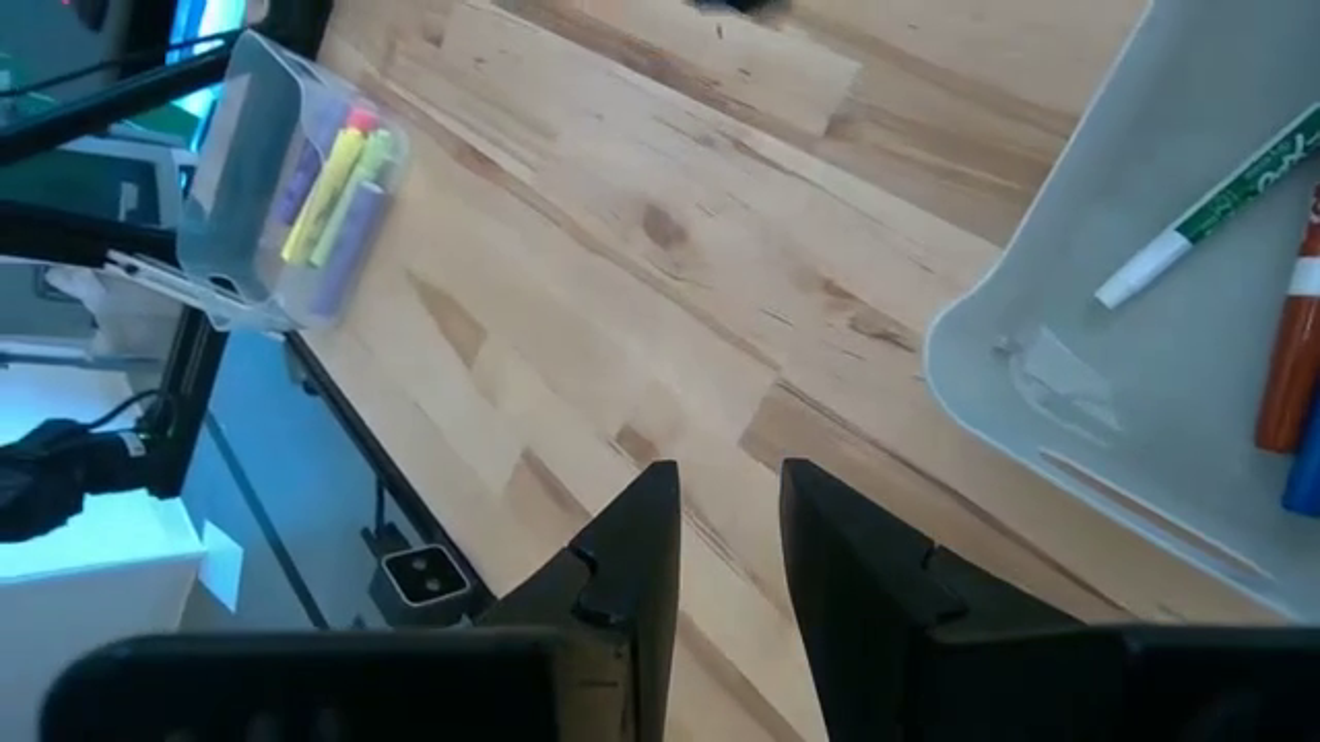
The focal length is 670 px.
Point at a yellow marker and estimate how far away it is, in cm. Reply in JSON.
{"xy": [351, 141], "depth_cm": 49.4}
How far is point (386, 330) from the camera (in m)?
0.507
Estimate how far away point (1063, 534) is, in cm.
24.0
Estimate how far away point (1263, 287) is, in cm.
20.8
